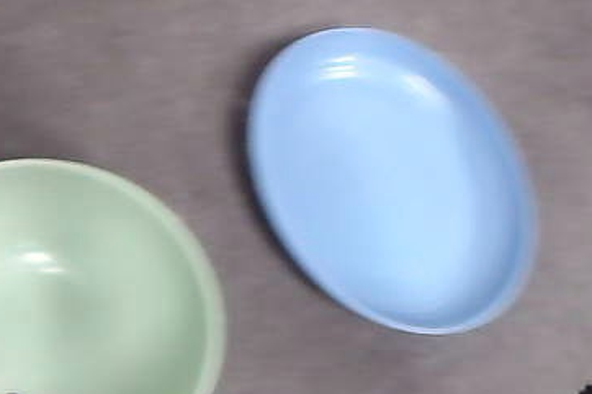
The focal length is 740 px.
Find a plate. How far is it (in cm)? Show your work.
Position in the image: (391, 175)
Endpoints: (291, 42), (489, 320)
Apparent span = √((489 - 291)² + (320 - 42)²) = 341 px
Physical span ≈ 20.4 cm
Distance = focal length · physical span / apparent span = 740 · 20.4 / 341 = 44.3 cm
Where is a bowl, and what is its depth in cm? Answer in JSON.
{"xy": [40, 322], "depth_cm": 34.7}
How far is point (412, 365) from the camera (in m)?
0.434
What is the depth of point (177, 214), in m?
0.398
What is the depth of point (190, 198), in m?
0.404
